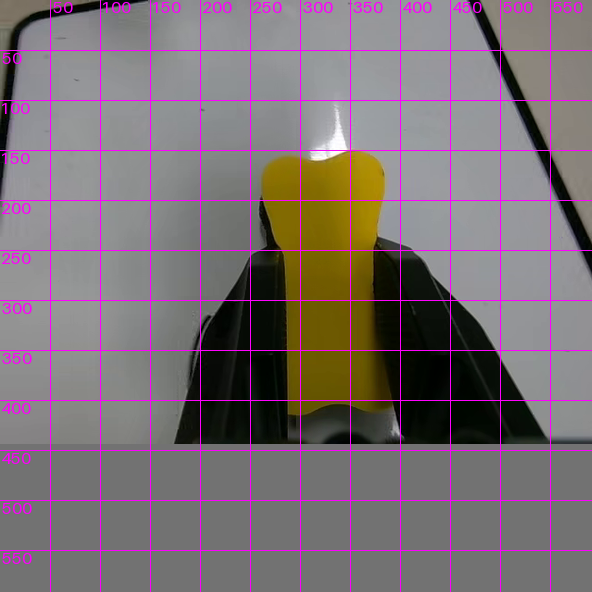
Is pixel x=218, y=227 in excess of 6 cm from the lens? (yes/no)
Yes.
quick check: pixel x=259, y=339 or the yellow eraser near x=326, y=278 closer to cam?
Pixel x=259, y=339, I think.
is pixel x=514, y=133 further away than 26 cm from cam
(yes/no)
No.
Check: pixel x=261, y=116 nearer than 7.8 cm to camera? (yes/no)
No.
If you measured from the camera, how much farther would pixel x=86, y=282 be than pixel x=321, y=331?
2.7 cm more distance.
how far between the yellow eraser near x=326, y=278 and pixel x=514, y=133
~8.9 cm
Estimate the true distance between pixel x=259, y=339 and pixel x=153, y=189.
roughly 8.0 cm
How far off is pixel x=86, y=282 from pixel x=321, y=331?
Around 7.7 cm.
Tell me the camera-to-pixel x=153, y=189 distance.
I'd estimate 12.4 cm.
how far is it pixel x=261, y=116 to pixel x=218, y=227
Close to 4.4 cm.
